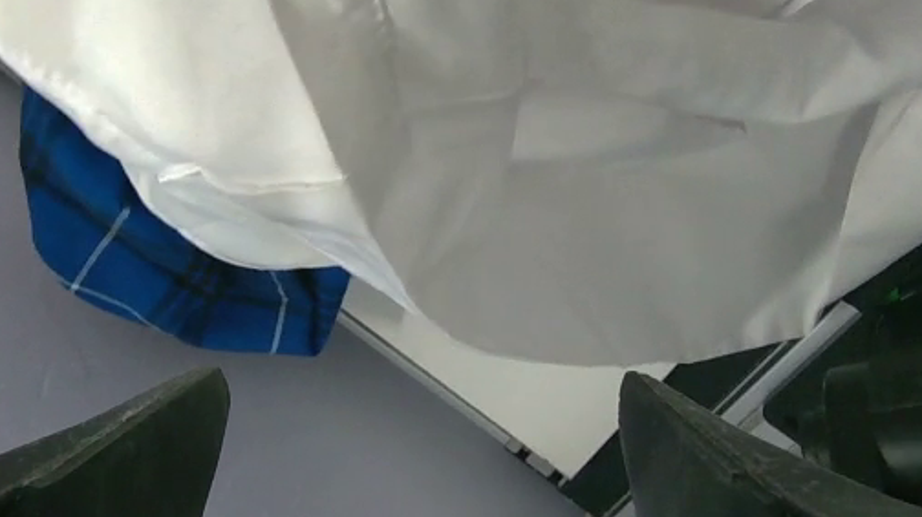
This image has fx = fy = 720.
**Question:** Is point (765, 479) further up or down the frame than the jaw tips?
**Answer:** Down.

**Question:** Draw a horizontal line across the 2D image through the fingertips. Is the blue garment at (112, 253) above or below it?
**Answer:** Above.

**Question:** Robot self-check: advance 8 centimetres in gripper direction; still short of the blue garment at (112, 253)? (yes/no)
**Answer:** Yes.

